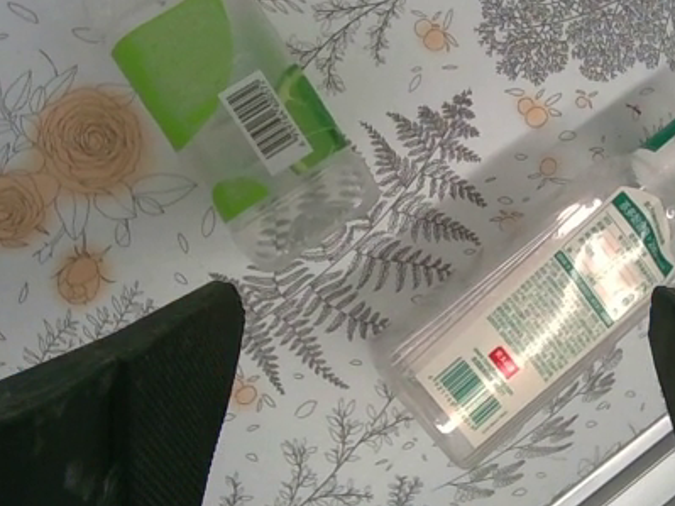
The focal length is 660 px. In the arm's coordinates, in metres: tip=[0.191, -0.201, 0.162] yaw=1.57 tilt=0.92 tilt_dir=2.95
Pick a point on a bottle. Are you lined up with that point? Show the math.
Bottle: pixel (197, 48)
Spot straight below the gripper: (364, 266)
Offset right in the image ≈ -0.065 m
Offset up in the image ≈ 0.078 m
Image right, in the arm's axes = (cos(yaw), sin(yaw)) = (cos(1.57), sin(1.57)) = (0.001, 1.000)
Image up, in the arm's axes = (-sin(yaw), cos(yaw)) = (-1.000, 0.001)
Move = offset right × image right + offset up × image up = -0.065 × (0.001, 1.000) + 0.078 × (-1.000, 0.001) = (-0.078, -0.065) m
Goal = tip + move = (0.191, -0.201) + (-0.078, -0.065) = (0.113, -0.266) m
Length of the move = √((-0.078)² + (-0.065)²) = 0.102 m
Lined up (within 0.02 m)? 0.102 ≥ 0.02, so no
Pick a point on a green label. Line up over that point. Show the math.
Green label: pixel (633, 214)
Spot straight below the gripper: (364, 266)
Offset right in the image ≈ 0.097 m
Offset up in the image ≈ 0.023 m
Image right, in the arm's axes = (cos(yaw), sin(yaw)) = (cos(1.57), sin(1.57)) = (0.001, 1.000)
Image up, in the arm's axes = (-sin(yaw), cos(yaw)) = (-1.000, 0.001)
Move = offset right × image right + offset up × image up = 0.097 × (0.001, 1.000) + 0.023 × (-1.000, 0.001) = (-0.023, 0.097) m
Goal = tip + move = (0.191, -0.201) + (-0.023, 0.097) = (0.168, -0.104) m
Length of the move = √((-0.023)² + 0.097²) = 0.100 m
Lined up before moving (within 0.02 m)? 0.100 ≥ 0.02, so no
